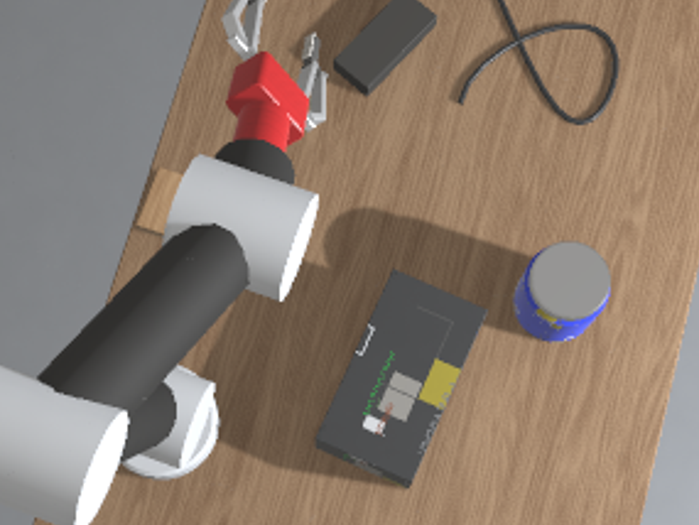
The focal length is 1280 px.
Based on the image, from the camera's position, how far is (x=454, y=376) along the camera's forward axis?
1266 millimetres

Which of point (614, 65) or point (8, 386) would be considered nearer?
point (8, 386)

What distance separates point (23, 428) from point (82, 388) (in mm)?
52

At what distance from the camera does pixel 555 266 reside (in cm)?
126.1

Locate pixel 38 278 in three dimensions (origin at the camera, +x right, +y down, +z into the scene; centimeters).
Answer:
(-53.7, 2.7, 219.9)

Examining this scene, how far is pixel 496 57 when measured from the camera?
1.426 meters

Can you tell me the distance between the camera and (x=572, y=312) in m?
1.249

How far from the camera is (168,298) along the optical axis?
0.917 metres

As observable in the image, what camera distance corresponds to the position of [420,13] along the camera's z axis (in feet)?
4.648

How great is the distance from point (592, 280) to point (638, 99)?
10.47 inches

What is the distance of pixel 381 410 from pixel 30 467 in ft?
1.604

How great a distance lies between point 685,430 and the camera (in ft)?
7.042

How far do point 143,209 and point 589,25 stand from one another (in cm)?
52.9

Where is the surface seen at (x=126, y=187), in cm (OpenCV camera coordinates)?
(-39.1, -13.1, 224.6)

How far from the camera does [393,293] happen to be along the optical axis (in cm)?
128.8
